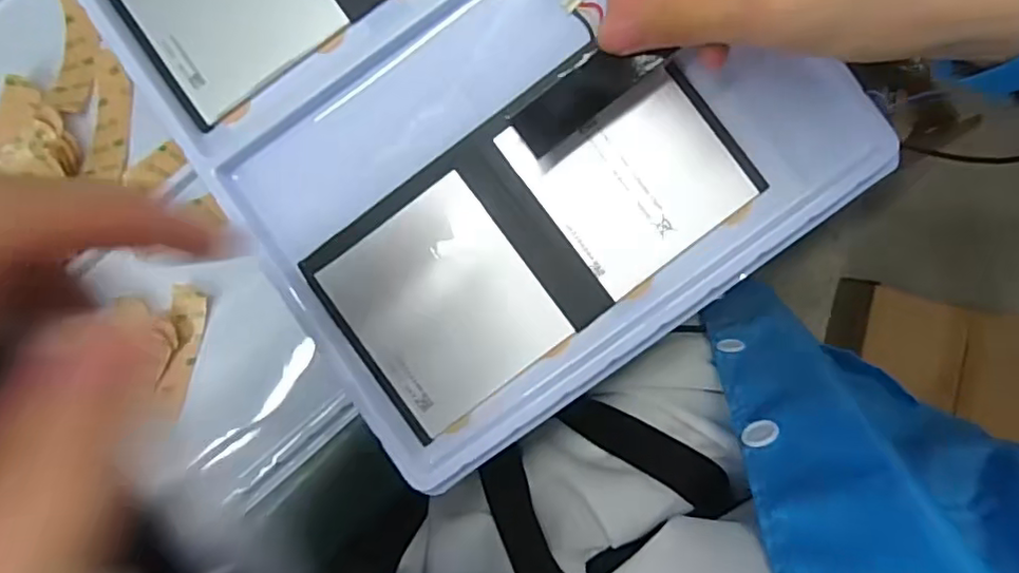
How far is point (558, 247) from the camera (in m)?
0.247
